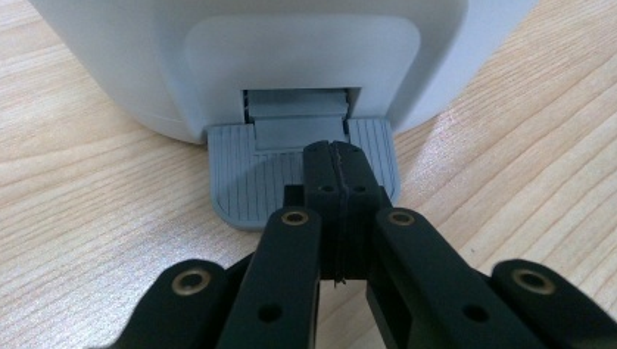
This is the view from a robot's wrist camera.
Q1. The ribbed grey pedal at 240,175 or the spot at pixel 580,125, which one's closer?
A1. ribbed grey pedal at 240,175

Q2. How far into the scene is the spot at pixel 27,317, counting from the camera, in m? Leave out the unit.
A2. 0.098

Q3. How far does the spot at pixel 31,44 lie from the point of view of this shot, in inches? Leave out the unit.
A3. 5.7

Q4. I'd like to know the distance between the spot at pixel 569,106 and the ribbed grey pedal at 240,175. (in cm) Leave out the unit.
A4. 16.0

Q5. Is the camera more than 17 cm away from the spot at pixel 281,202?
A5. Nope.

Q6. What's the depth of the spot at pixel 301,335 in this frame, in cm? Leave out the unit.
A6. 4.7

